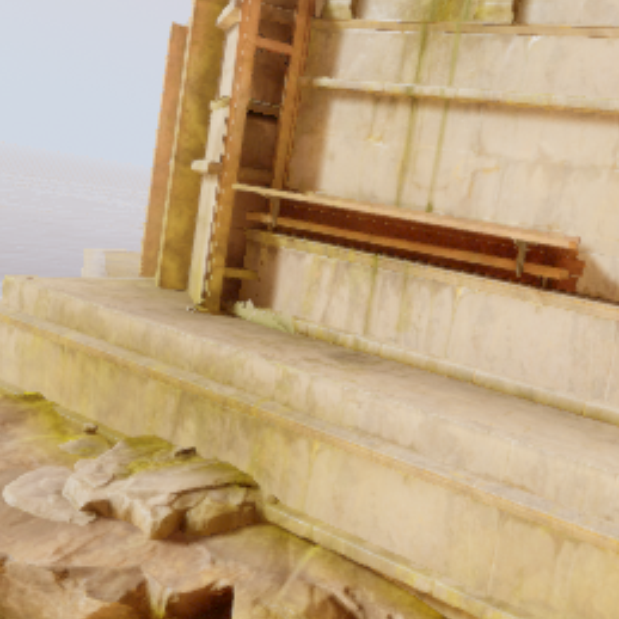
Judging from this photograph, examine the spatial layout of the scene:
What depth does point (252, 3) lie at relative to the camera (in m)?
10.1

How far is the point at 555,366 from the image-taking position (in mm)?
8057

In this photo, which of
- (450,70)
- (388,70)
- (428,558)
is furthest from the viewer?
(388,70)

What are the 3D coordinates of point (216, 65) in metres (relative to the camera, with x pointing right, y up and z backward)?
(-1.33, 3.74, -12.03)

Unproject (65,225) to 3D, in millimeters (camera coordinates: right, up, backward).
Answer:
(-18011, 6506, -62669)

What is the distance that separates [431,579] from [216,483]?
2.54 metres

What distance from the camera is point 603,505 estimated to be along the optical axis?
6033mm

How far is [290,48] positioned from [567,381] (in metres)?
5.76

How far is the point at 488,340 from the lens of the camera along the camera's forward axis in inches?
338

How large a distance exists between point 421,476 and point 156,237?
10.5 m

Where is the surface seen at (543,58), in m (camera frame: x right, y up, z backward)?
(2.67, 2.86, -8.30)

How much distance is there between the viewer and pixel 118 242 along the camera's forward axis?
184 ft

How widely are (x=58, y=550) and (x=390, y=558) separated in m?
3.00

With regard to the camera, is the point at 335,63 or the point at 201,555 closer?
the point at 201,555

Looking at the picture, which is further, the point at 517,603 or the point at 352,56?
the point at 352,56

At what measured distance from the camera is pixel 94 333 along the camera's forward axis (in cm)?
1025

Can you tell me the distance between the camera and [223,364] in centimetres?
882

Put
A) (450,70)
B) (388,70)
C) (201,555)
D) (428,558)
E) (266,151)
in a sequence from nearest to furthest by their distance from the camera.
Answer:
(428,558), (201,555), (450,70), (388,70), (266,151)

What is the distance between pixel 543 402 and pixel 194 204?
6.64 m

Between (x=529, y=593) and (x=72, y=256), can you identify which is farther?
(x=72, y=256)

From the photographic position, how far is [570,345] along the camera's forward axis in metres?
7.94

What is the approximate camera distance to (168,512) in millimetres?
7705

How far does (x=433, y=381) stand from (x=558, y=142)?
3.03 metres
